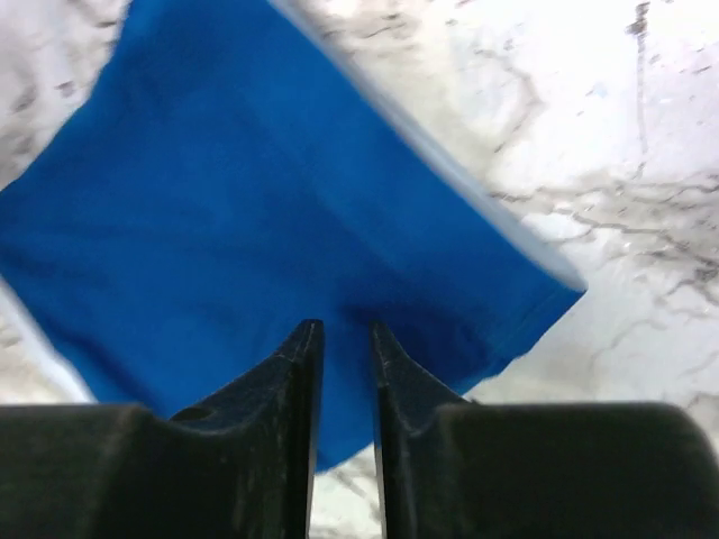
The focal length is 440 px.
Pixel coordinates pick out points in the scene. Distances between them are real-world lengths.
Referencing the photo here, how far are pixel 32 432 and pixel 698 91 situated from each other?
147 millimetres

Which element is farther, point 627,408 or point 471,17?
point 471,17

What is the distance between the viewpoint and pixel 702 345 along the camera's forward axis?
0.134 m

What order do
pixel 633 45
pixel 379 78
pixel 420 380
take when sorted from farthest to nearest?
pixel 379 78 > pixel 633 45 > pixel 420 380

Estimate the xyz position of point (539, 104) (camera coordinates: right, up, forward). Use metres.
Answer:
(0.050, 0.047, 0.123)

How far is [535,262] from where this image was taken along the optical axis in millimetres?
140

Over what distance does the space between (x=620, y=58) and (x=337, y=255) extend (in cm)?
10.0

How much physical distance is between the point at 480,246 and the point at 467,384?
0.175 ft

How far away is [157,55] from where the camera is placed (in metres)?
0.144

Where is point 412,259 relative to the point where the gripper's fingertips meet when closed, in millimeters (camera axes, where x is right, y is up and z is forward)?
(23, 24, 0)

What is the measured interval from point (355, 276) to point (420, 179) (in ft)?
0.138

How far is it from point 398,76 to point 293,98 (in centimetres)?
3.3

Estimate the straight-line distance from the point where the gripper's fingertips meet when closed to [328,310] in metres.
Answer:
0.019

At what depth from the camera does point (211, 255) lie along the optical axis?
6.72 inches

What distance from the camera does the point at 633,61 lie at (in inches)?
4.42

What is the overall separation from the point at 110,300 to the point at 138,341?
0.022 metres

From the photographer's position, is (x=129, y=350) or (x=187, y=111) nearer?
(x=187, y=111)

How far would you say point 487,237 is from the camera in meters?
0.141

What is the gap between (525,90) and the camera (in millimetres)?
122

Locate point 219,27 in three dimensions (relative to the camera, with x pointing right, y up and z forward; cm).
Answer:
(-4.5, 7.6, 13.5)

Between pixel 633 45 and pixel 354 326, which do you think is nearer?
pixel 633 45

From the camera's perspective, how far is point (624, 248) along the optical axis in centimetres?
13.1

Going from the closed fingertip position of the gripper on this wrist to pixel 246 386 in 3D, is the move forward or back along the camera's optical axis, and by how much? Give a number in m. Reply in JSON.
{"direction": "back", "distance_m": 0.062}

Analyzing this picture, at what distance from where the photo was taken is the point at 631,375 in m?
0.145

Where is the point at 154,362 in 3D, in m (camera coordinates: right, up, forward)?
(-0.093, -0.040, 0.195)

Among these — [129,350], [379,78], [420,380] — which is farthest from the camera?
[129,350]

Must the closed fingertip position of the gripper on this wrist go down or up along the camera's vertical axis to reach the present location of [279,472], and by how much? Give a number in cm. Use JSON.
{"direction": "down", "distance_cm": 2.3}
